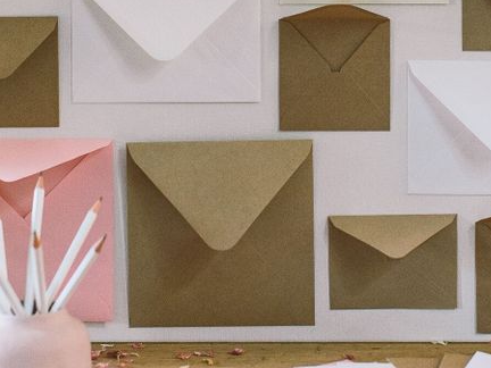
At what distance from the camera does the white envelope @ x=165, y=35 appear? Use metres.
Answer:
Approximately 1.136m.
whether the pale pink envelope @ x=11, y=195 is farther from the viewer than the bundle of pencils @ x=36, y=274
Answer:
Yes.
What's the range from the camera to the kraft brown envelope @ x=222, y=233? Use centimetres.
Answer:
Approximately 112.6cm.
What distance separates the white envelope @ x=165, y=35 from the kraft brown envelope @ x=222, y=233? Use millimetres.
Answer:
Approximately 178mm.
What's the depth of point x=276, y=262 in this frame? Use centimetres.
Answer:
Approximately 115.3cm.
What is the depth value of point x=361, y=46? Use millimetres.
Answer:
Approximately 1148mm.
